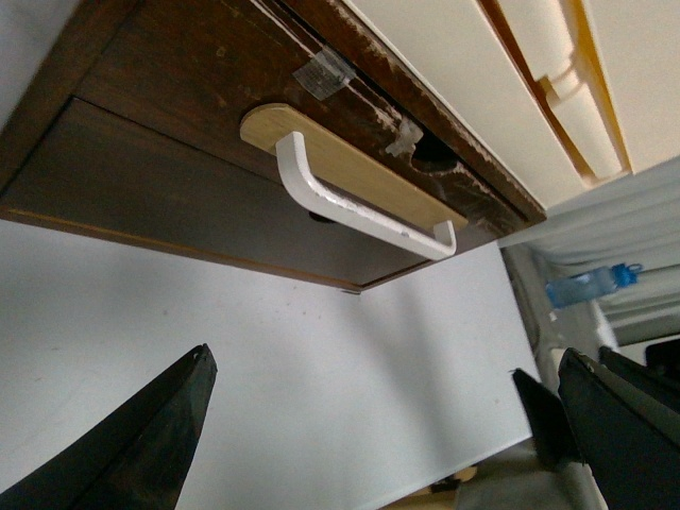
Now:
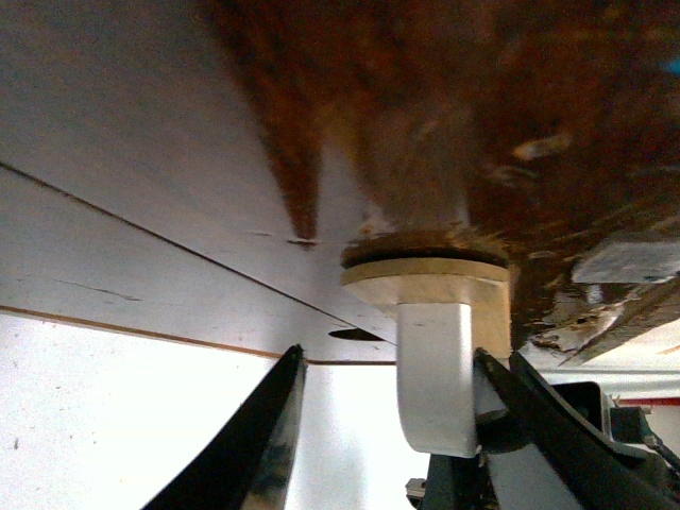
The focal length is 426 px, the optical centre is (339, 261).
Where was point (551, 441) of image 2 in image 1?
on the gripper
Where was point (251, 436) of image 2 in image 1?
on the gripper
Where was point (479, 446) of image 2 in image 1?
on the gripper
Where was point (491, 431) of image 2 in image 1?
on the gripper
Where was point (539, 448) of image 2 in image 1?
on the gripper
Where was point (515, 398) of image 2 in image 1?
on the gripper
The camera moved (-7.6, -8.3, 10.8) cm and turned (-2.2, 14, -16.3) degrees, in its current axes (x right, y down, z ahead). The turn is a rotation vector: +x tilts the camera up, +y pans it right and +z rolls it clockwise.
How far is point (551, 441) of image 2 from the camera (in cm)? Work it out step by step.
In image 1: it moves with the camera, so can't triangulate
Estimated depth ≈ 7.0 cm
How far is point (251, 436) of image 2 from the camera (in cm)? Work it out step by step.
In image 1: it moves with the camera, so can't triangulate
Estimated depth ≈ 7.0 cm
